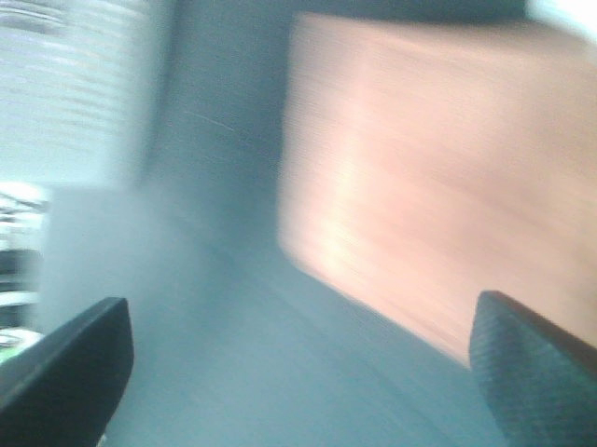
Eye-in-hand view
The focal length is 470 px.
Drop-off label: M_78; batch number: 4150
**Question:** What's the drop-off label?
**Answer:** M_78

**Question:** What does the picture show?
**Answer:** A blurred view of a large peach-coloured shape on a blue-grey surface, with two dark gripper fingers at the bottom corners.

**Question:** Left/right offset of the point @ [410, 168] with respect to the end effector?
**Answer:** 5.8 cm to the right, more or less.

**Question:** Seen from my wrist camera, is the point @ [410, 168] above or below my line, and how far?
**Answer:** You need 0.7 cm up.

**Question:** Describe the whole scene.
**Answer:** The view is very blurry, showing a dull blue-grey surface with a large pale peach or orange shape on the right. A light grey shape is at the upper left, with a small patch of mixed dark and white shapes below it. Two dark gripper fingers reach in from the lower corners.

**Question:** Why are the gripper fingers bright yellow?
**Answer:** They aren't yellow; the gripper fingers are dark grey or black.

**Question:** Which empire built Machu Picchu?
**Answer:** The Inca Empire

